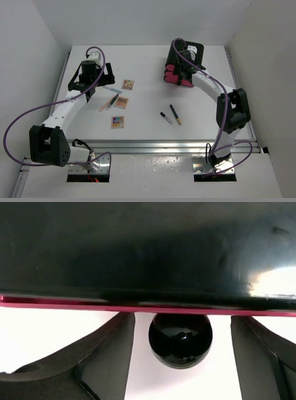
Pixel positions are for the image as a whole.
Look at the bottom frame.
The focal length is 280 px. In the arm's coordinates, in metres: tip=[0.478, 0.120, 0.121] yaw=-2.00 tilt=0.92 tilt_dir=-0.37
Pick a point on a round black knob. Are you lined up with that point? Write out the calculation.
Round black knob: at (180, 338)
Where the gripper would land, going straight down: (182, 315)
Gap right in the image ≈ 0.001 m
Gap up in the image ≈ -0.009 m
Image right, in the arm's axes = (cos(yaw), sin(yaw)) = (cos(-2.00), sin(-2.00)) = (-0.416, -0.909)
Image up, in the arm's axes = (-sin(yaw), cos(yaw)) = (0.909, -0.416)
Move = gap right · image right + gap up · image up = 0.001 · (-0.416, -0.909) + (-0.009) · (0.909, -0.416) = (-0.009, 0.003) m
New position = tip + move = (0.478, 0.120) + (-0.009, 0.003) = (0.469, 0.123) m
Distance to move = √((-0.009)² + 0.003²) = 0.009 m
Lined up (within 0.02 m)? 0.009 < 0.02, so yes
